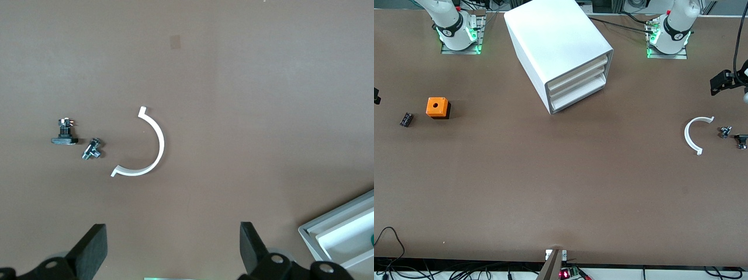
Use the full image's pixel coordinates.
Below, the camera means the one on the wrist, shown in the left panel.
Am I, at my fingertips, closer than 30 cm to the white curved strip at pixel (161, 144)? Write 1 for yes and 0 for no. 0
